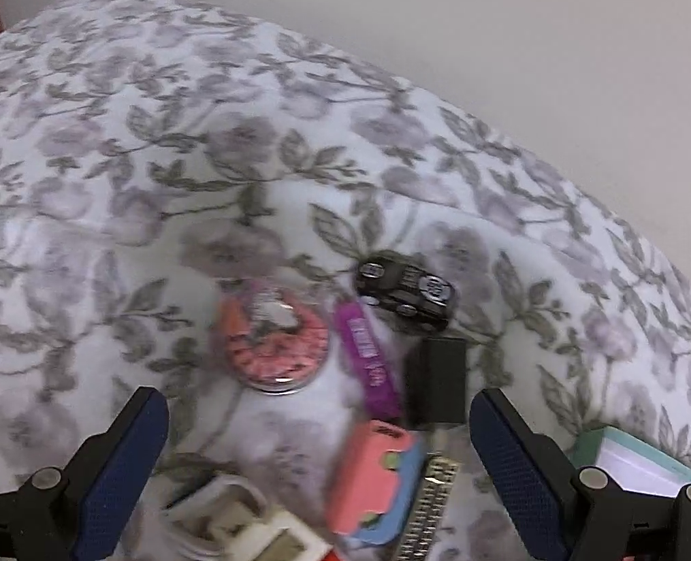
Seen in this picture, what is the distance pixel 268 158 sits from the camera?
1.106ft

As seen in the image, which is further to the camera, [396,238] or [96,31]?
[96,31]

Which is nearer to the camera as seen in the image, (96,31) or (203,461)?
(203,461)

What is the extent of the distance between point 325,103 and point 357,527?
1.183ft

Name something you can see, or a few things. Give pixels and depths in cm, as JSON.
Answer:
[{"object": "round pink case", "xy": [274, 342], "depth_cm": 23.9}, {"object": "floral cloth", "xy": [46, 220], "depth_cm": 26.2}, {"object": "metal comb", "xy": [425, 519], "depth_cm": 21.3}, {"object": "black toy car", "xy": [406, 282], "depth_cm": 27.3}, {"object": "purple stick", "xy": [367, 353], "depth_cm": 26.1}, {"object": "black block", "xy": [438, 382], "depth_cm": 22.9}]

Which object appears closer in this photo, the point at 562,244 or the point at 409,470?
the point at 409,470

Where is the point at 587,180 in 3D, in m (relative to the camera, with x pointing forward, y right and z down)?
(0.400, 0.270, -0.109)

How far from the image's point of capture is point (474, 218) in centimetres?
33.9

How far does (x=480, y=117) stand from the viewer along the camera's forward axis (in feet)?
1.392

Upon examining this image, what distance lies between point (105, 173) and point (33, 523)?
0.323 m

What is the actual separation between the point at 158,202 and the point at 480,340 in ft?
0.867

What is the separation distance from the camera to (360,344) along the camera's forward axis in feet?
0.862

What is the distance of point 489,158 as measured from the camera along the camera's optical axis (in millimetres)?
386

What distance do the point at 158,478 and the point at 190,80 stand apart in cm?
36.8

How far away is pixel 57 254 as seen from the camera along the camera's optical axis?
253mm

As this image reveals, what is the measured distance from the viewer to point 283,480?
0.224 meters

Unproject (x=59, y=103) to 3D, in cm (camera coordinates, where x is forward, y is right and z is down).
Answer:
(33.7, -29.8, -18.9)

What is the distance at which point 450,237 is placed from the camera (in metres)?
0.328
